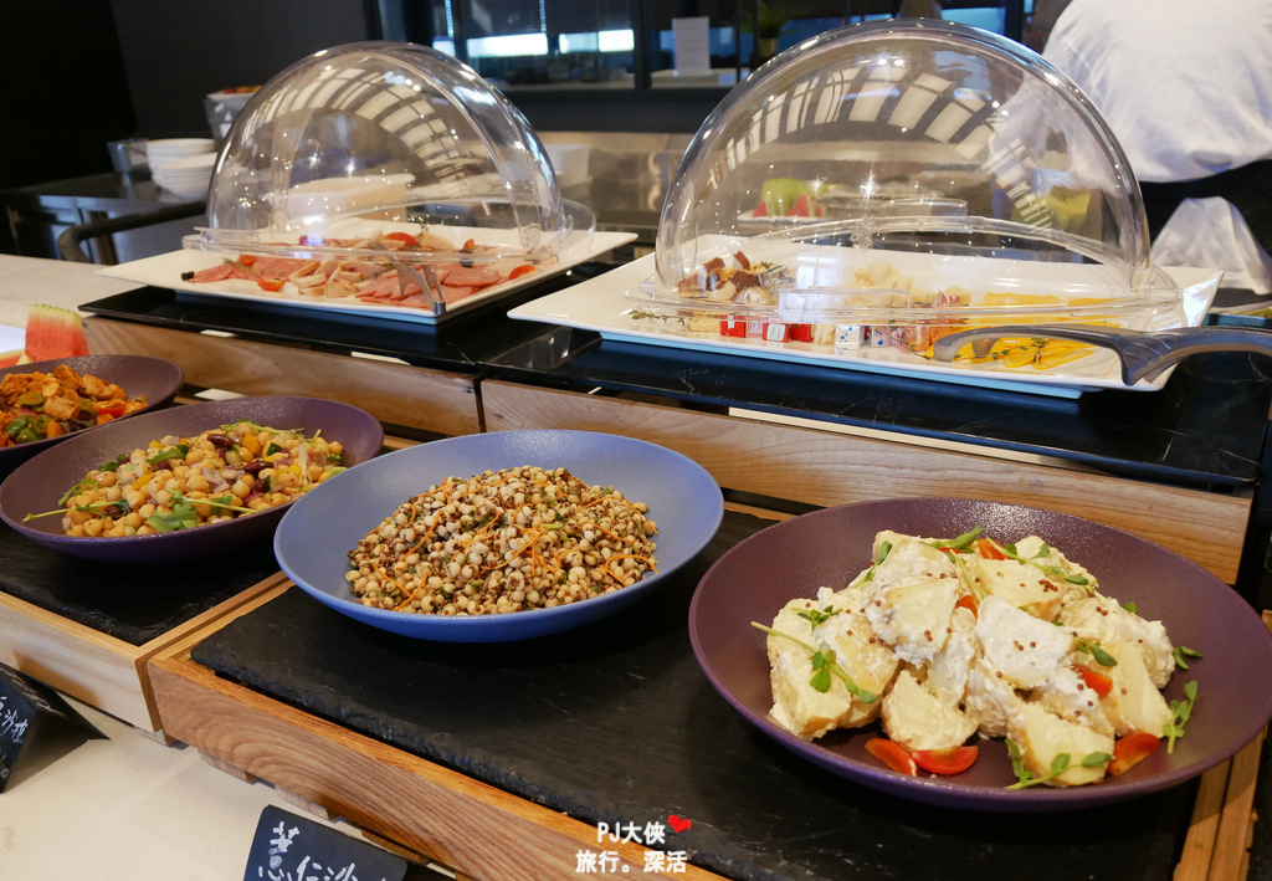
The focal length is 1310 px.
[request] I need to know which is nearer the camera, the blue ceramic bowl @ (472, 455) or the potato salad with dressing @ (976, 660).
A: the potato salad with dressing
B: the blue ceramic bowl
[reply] A
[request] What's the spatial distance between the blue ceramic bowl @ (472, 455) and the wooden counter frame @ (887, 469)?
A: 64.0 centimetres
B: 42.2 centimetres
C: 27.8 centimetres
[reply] C
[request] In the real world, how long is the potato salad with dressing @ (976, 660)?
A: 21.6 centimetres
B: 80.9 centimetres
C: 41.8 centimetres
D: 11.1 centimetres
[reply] A
